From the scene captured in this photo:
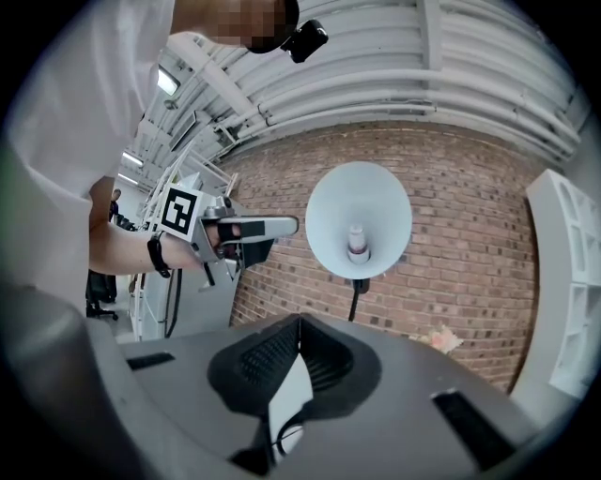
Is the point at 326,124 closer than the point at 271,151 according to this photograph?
Yes

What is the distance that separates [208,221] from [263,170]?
1.42m

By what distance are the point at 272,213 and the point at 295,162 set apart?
52.1 centimetres

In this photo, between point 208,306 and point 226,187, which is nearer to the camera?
point 208,306

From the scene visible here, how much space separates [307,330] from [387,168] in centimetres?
109.3

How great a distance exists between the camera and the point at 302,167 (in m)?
1.14

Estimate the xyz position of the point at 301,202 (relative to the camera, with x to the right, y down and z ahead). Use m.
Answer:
(0.007, -0.281, 1.040)

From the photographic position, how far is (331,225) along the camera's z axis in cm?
22.3

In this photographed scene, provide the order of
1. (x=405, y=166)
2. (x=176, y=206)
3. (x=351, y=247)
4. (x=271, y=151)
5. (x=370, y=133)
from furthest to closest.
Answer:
(x=271, y=151) → (x=370, y=133) → (x=405, y=166) → (x=351, y=247) → (x=176, y=206)

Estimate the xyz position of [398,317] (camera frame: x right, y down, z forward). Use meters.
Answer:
(0.504, 0.403, 0.593)

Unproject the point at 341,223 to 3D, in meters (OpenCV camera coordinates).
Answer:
(0.065, -0.026, 0.222)

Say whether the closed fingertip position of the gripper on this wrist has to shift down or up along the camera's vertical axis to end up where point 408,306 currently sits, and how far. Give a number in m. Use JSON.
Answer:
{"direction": "down", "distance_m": 0.290}

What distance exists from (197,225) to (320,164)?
1129 mm

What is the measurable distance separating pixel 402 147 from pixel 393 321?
45.65 inches

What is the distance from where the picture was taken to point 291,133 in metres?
1.38

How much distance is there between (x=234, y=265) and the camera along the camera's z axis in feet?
0.63

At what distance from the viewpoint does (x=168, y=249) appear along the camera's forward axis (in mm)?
154

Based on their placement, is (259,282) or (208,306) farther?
(259,282)

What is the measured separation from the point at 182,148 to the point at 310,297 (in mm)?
3028

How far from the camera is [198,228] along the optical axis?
0.498 feet

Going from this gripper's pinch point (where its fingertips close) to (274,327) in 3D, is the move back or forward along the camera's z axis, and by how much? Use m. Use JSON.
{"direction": "back", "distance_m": 0.026}

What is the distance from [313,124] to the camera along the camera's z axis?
1.24 metres

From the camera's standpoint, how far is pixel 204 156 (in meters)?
1.89

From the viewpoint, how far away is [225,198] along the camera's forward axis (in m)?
0.21

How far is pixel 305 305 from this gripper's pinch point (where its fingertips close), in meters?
0.80

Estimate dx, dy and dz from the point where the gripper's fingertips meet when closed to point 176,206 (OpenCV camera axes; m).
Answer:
(-0.151, -0.095, 0.037)

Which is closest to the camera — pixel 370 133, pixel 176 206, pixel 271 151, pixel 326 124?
pixel 176 206
